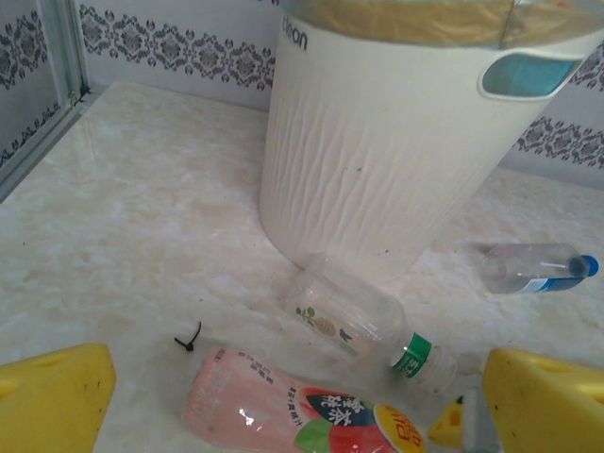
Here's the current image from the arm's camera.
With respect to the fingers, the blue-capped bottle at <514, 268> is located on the right.
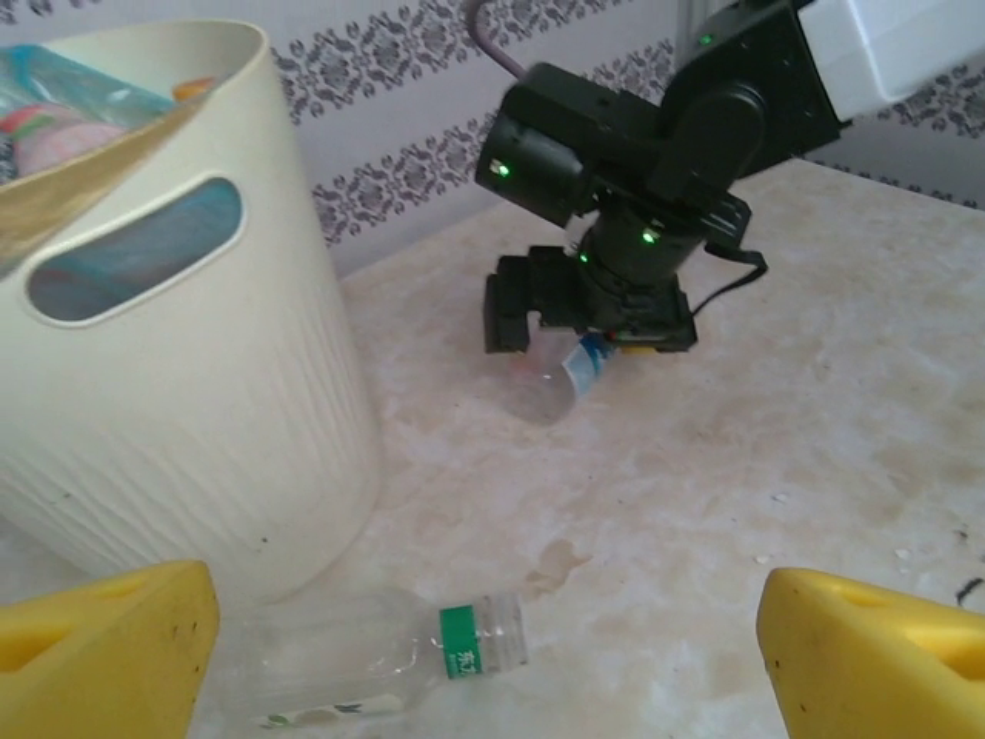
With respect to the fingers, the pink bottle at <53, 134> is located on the left.
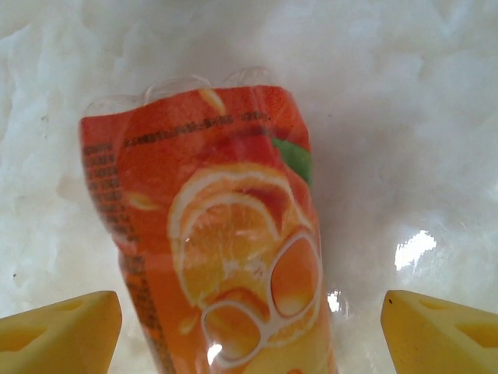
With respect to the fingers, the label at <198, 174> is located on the left.
